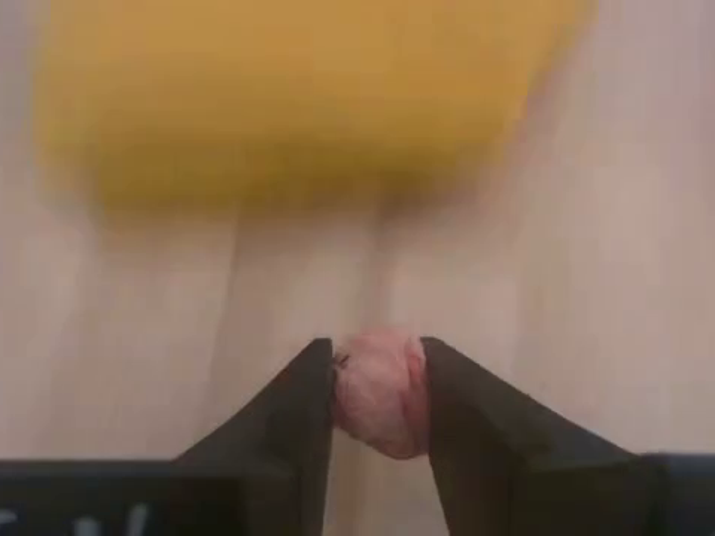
Pixel (167, 297) is how far from the camera?
1) 9.5 centimetres 2) 14.8 centimetres
Answer: 2
The yellow cloth at (294, 90) is how far from the camera?
1) 6.2 centimetres 2) 59.0 centimetres 3) 13.1 centimetres 4) 27.8 centimetres
Answer: 3
Pixel (148, 447) is how far from the camera?
1) 13.4 centimetres 2) 7.9 centimetres 3) 22.7 centimetres
Answer: 1
Pixel (160, 441) is how far from the camera?
1) 6.2 centimetres 2) 13.5 centimetres 3) 2.8 centimetres
Answer: 2
Pixel (143, 200) is how far from the camera?
1) 31.2 centimetres 2) 14.9 centimetres
Answer: 2
Pixel (472, 438) is how far from the camera?
1) 4.3 centimetres 2) 2.6 centimetres 3) 12.2 centimetres 4) 7.2 centimetres
Answer: 4
I'd like to know the distance between pixel (42, 155) and pixel (472, 438).
1) 14.0 centimetres 2) 7.6 centimetres
Answer: 1
